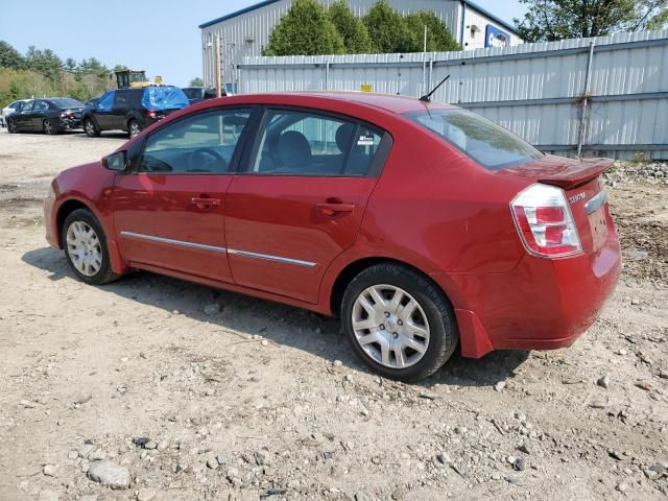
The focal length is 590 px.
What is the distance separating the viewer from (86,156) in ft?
52.8

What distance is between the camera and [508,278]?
302cm

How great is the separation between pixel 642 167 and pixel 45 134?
23.8 m

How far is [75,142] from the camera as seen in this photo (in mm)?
20469

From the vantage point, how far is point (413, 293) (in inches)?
129

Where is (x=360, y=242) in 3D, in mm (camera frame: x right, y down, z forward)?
(152, -45, 3400)

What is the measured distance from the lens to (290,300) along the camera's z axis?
3900 millimetres

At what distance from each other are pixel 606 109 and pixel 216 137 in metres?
10.5

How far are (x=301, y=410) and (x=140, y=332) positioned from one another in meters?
1.60

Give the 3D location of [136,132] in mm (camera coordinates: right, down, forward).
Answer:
(-7156, -4286, 21516)

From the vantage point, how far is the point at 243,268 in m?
4.02

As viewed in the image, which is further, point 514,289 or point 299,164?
point 299,164

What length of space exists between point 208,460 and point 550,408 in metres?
1.83

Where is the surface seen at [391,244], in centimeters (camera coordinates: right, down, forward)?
(32, -3, 328)

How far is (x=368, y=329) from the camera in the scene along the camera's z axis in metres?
3.51

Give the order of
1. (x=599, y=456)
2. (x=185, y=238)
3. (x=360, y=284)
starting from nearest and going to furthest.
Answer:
(x=599, y=456)
(x=360, y=284)
(x=185, y=238)

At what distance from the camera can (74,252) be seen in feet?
17.2

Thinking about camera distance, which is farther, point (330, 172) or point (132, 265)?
point (132, 265)

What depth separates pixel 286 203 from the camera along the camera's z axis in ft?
12.1

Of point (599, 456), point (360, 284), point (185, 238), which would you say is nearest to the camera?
point (599, 456)

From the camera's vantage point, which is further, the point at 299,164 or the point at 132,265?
the point at 132,265

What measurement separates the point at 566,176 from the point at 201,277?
258 centimetres

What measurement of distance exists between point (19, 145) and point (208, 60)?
25.0 metres
